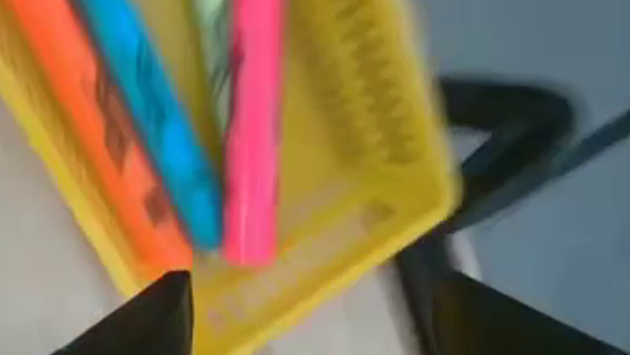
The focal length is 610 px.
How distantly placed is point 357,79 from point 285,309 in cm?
8.4

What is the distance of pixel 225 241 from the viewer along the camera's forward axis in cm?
20.8

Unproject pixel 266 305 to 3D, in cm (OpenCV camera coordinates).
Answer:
(-1.7, 4.2, 20.0)

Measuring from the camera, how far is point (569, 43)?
1542 millimetres

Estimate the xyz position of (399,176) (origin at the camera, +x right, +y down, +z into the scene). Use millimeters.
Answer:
(30, 0, 229)

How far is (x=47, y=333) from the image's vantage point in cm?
21.1

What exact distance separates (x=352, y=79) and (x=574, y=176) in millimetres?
1575

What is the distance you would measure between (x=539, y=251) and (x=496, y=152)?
146.6 cm

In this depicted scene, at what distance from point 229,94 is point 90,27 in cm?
5.0

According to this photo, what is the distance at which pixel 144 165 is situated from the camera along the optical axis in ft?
0.638

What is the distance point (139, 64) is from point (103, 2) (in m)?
0.021

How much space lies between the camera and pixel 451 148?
0.283 meters

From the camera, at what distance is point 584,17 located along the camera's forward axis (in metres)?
1.550

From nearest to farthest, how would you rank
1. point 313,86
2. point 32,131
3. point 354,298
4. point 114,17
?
point 32,131 < point 114,17 < point 313,86 < point 354,298

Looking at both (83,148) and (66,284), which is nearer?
(83,148)

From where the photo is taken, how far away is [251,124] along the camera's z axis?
0.203m

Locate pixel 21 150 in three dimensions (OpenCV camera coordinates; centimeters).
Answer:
(-10.0, -0.9, 19.6)

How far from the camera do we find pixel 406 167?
224 mm

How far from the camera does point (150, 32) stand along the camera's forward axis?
0.206 m

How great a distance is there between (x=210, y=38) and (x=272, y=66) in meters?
0.024

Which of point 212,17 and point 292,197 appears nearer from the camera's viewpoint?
point 212,17

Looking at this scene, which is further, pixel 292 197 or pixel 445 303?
pixel 292 197

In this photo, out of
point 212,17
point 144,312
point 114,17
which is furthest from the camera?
point 212,17
